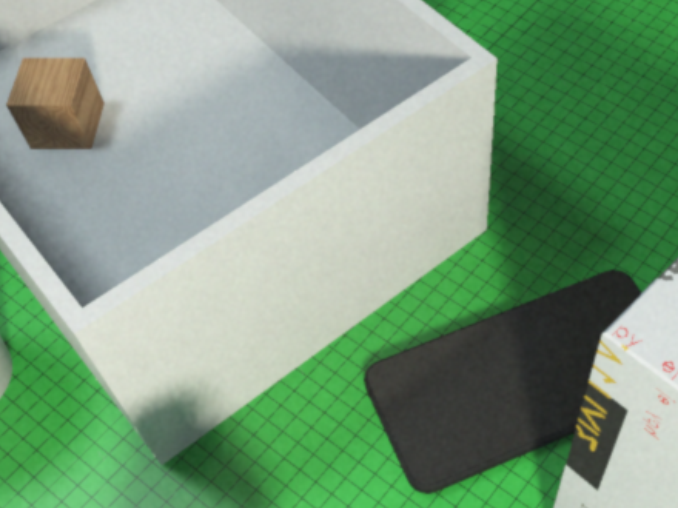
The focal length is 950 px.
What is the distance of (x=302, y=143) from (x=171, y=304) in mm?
195

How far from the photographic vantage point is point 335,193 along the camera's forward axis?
38.3cm

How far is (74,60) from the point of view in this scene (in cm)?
53.6

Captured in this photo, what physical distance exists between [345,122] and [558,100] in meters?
0.122

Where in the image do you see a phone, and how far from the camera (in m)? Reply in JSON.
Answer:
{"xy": [495, 384], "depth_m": 0.432}

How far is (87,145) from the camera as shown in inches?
21.38

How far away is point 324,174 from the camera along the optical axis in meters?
0.370

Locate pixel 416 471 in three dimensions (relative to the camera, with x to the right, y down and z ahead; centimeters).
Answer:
(3.4, 9.6, 41.2)

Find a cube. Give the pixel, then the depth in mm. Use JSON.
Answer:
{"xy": [56, 103], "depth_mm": 518}

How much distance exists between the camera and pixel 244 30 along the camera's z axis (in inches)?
23.25

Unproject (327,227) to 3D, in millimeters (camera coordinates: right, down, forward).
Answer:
(-5, -11, 395)

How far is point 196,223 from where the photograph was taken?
0.508 metres

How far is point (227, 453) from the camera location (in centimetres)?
43.5

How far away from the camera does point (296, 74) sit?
22.24 inches
